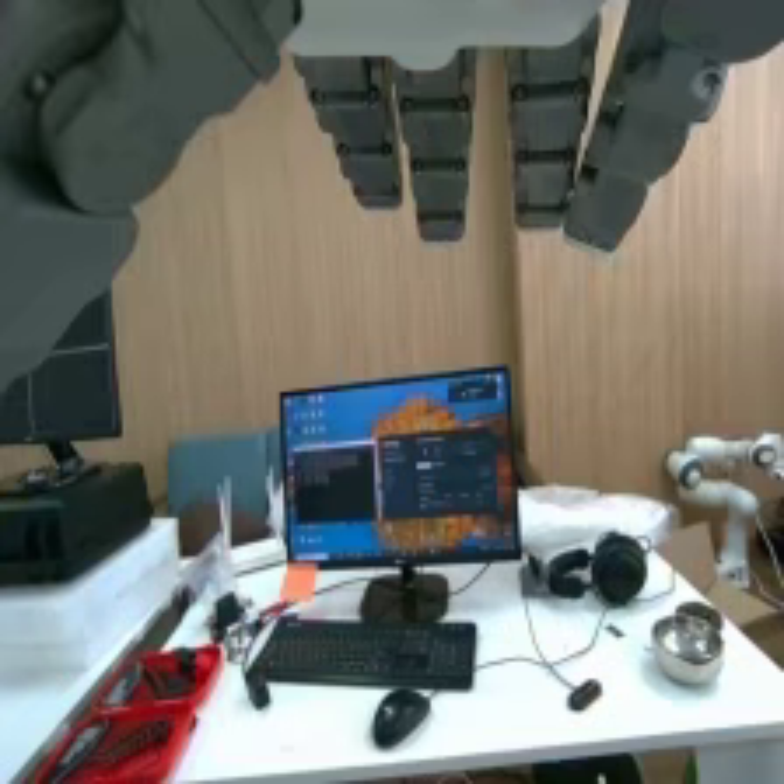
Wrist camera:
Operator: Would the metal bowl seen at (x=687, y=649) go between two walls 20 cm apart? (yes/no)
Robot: Yes
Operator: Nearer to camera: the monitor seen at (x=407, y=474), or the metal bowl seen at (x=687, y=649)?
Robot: The metal bowl
